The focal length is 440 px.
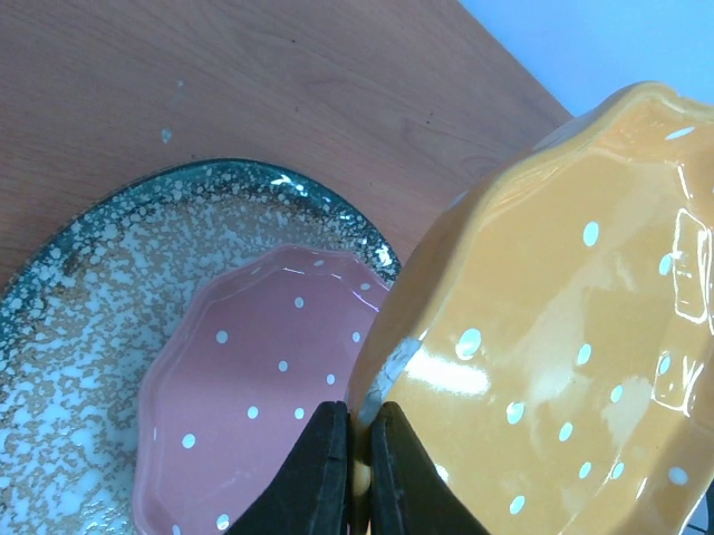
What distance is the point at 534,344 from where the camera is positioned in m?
0.136

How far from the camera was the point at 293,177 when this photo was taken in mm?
268

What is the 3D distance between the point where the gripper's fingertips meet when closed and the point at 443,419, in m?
0.037

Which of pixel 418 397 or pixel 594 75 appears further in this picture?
pixel 594 75

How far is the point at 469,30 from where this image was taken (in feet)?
1.622

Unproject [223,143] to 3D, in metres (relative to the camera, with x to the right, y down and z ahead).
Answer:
(-0.078, -0.076, 0.263)

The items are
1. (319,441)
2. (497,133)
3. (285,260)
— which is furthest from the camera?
(497,133)

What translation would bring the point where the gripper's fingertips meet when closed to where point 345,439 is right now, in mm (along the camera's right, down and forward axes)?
(-3, -5, -19)

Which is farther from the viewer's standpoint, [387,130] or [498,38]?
[498,38]

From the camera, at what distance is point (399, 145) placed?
0.379 metres

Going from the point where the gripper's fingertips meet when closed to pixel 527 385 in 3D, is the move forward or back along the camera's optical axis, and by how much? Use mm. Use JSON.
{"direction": "forward", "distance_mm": 44}

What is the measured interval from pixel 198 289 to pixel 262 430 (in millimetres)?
83

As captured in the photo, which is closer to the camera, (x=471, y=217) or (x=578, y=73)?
(x=471, y=217)

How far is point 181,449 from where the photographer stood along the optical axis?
20.5cm

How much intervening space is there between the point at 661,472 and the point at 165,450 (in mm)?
221

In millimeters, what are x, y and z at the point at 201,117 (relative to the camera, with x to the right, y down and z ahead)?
(-89, -89, 255)

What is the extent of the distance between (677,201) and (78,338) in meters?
0.243

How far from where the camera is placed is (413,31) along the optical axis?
418 millimetres

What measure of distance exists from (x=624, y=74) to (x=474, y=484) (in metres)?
0.667

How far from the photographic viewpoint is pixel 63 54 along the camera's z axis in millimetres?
210

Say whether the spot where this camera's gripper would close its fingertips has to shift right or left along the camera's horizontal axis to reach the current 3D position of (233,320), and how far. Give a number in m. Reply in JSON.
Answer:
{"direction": "left", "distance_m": 0.064}

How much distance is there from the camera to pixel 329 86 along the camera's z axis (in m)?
0.331

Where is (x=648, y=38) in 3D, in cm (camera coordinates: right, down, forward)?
(36.7, -28.7, 53.7)

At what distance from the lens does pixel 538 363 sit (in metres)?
0.139

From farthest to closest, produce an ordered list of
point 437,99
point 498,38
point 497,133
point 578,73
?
1. point 578,73
2. point 498,38
3. point 497,133
4. point 437,99

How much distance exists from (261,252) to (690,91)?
27.83 inches

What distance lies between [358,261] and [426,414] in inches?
6.68
